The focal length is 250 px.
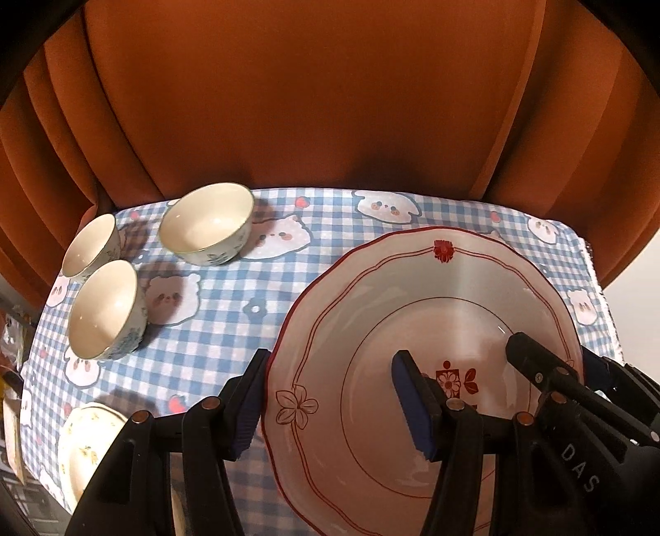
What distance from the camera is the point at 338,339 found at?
0.391ft

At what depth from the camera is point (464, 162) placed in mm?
325

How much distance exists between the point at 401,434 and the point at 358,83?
35.1 cm

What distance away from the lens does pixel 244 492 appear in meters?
0.172

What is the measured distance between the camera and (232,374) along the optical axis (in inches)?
9.36

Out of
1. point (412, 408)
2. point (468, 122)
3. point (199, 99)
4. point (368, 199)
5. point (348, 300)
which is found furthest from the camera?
point (368, 199)

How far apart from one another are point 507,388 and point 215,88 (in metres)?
0.423

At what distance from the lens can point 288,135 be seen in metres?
0.309

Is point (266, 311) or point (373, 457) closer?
point (373, 457)

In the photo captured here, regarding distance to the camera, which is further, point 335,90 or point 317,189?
point 317,189

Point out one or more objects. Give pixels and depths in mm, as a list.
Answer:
- red-rimmed plate (412, 297): 133 mm

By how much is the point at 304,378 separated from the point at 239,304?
20.1cm

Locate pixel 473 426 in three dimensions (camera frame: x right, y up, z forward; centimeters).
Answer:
(4.4, -4.3, 6.2)

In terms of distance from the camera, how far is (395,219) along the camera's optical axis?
369 mm

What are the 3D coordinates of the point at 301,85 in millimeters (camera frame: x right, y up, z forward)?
(-38, 253, 239)

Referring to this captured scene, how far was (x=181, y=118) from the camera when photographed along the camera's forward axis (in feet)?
0.844

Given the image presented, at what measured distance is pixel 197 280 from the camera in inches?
11.74

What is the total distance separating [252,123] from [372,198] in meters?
0.218
